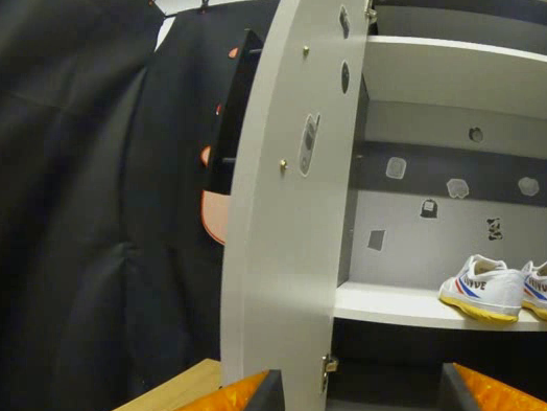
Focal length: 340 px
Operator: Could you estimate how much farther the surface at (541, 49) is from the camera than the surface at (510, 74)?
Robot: 7 centimeters
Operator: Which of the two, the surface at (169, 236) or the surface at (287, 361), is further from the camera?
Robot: The surface at (169, 236)
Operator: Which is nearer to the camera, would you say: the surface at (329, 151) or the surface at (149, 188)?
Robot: The surface at (329, 151)
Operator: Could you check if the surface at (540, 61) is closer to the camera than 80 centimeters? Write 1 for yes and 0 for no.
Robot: 1
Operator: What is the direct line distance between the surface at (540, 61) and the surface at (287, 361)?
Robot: 59 centimeters
